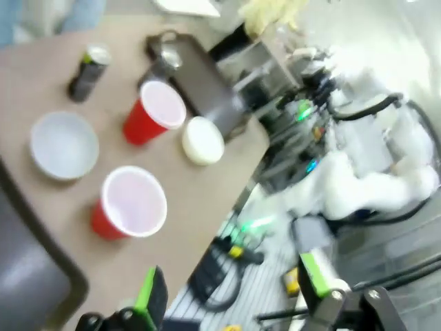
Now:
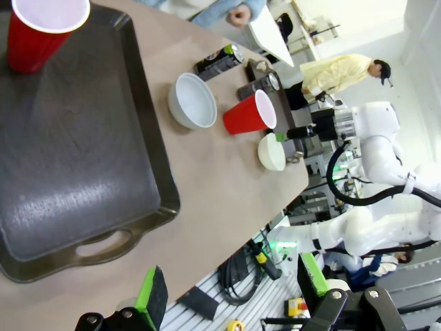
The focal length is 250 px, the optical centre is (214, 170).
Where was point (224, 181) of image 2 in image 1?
hidden
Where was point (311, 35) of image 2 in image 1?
out of view
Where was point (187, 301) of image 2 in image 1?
out of view
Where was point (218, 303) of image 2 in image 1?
[199, 322]
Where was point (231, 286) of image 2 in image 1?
[209, 297]
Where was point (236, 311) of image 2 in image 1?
[224, 317]
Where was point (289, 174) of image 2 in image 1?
[238, 148]
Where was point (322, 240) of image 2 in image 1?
[299, 208]
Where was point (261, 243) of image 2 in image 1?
[230, 237]
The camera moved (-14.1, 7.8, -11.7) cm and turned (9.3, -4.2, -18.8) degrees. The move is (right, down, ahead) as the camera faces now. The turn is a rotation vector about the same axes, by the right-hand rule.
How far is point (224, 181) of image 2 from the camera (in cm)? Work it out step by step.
Match in image 1: hidden, so can't triangulate
Depth by eye ≈ 54.3 cm
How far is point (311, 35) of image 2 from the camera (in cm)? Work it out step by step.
Match in image 1: out of view, so can't triangulate
Depth by eye ≈ 382.2 cm
